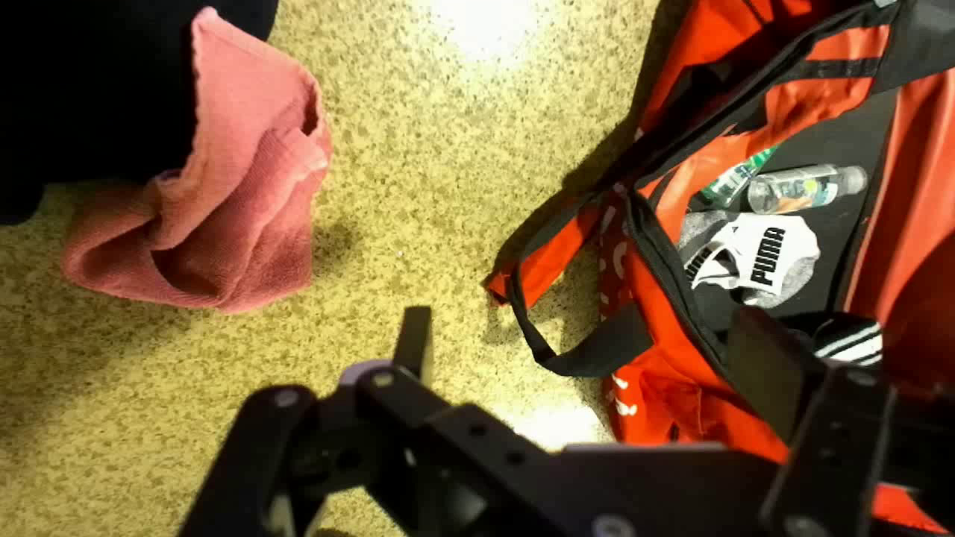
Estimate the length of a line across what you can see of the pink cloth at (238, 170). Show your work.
True span ≈ 16.5 cm
Edge pixels: (160, 302), (301, 67)
Span in the image = √((301 − 160)² + (302 − 67)²) = 274 px
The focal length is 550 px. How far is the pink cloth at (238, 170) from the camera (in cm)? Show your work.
Distance from the camera = focal length × true span ÷ span in the image = 550 × 16.5 ÷ 274 = 33.1 cm
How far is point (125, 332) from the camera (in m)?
0.385
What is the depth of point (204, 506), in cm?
8.0
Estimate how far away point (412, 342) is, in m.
0.133
